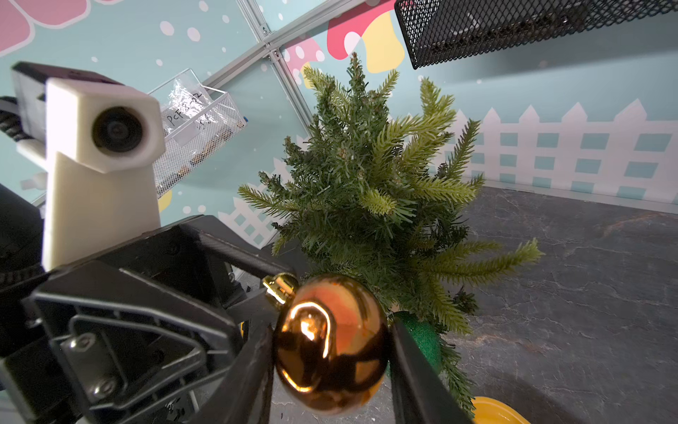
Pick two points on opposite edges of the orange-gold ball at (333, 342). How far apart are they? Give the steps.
Physical size ~ 3.9 cm
Edge pixels: (274, 348), (388, 338)
Size in the image = sqrt((388 - 274)**2 + (348 - 338)**2) = 114 px
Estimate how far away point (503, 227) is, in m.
0.467
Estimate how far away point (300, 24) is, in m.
0.586
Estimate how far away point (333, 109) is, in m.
0.197
